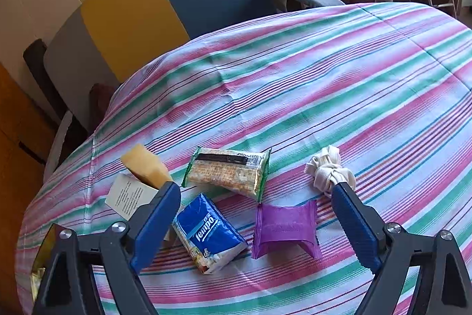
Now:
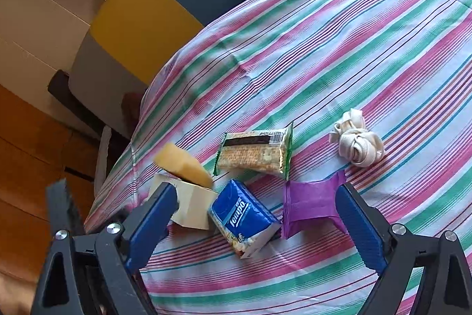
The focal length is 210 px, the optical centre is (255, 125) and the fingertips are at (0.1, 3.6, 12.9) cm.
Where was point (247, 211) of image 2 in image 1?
[215, 227]
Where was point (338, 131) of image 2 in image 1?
[315, 164]
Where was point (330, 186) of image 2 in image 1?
[304, 212]
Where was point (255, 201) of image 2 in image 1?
[224, 218]
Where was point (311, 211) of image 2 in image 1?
[284, 234]
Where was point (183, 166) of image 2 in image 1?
[153, 171]
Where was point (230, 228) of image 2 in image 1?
[195, 242]
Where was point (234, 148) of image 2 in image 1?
[208, 164]
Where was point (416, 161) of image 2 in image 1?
[382, 199]
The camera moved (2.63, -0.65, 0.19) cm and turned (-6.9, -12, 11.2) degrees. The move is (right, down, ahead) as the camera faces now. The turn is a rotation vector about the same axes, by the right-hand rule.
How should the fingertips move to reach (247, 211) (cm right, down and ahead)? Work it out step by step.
Same point in image 1: (215, 227)
Lens distortion: noticeable, but triangulation still works here
With the camera's turn undone = (215, 227) rotated by (6.9, 12, -11.2) degrees = (277, 198)
Parallax in x = 277 − 247 = 30 px
Pixels from centre = 277 − 255 = 22 px
Depth = (focal length × move right − pixels from centre × move ahead) / parallax = (210 × 2.63 − 22 × 0.19) / 30 = (552.3 − 4.18) / 30 = 548.12 / 30 = 18.3 cm
Right of the camera ≈ -0.8 cm
Down from the camera ≈ 8.0 cm
From the fingertips = (right, down, depth) − fingertips = (-0.8, 8.0, 18.3) − (0.1, 3.6, 12.9) = (-0.9, 4.4, 5.4) cm
Is that point where the fingertips would close? no
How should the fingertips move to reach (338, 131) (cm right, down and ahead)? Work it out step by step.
Same point in image 1: (315, 164)
Lens distortion: small
With the camera's turn undone = (315, 164) rotated by (6.9, 12, -11.2) degrees = (370, 123)
Parallax in x = 370 − 338 = 32 px
Pixels from centre = 370 − 255 = 115 px
Depth = (focal length × move right − pixels from centre × move ahead) / parallax = (210 × 2.63 − 115 × 0.19) / 32 = (552.3 − 21.85) / 32 = 530.45 / 32 = 16.6 cm
Right of the camera ≈ 7.0 cm
Down from the camera ≈ 0.6 cm
From the fingertips = (right, down, depth) − fingertips = (7.0, 0.6, 16.6) − (0.1, 3.6, 12.9) = (6.9, -3.0, 3.7) cm
Is that point where the fingertips would close? no
